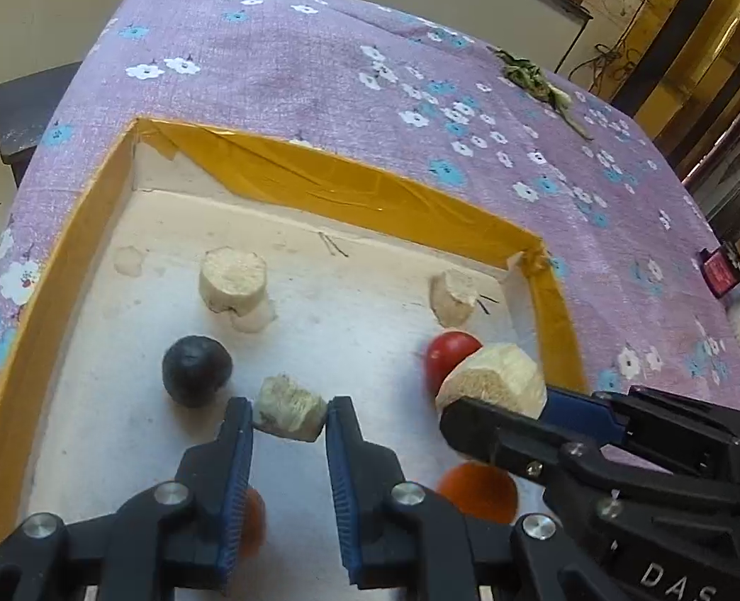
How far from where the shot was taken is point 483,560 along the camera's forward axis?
0.069 metres

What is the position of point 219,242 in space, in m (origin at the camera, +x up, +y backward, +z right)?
(0.027, -0.190, -0.069)

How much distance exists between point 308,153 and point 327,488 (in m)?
0.144

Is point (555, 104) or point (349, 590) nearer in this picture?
point (349, 590)

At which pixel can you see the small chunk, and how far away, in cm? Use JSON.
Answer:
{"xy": [290, 408], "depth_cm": 10.9}

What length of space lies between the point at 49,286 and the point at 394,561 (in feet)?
0.412

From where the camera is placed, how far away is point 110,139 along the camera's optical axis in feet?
0.660

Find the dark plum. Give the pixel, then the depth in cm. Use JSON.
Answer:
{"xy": [195, 369], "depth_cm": 13.7}

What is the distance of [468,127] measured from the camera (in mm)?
370

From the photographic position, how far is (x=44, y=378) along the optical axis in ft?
0.375

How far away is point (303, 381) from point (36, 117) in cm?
70.6

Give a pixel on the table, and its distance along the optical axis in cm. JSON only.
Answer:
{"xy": [293, 43], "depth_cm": 32.7}

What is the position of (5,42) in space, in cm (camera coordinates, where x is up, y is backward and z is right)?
(73.9, -72.1, -96.2)

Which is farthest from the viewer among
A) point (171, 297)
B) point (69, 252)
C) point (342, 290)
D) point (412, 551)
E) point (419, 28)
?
point (419, 28)

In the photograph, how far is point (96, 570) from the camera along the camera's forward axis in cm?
5.6

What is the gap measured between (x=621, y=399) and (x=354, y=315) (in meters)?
0.125

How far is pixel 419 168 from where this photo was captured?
0.299m

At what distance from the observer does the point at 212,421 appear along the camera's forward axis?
14.9cm

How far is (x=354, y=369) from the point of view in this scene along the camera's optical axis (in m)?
0.188

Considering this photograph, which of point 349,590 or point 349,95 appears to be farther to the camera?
point 349,95
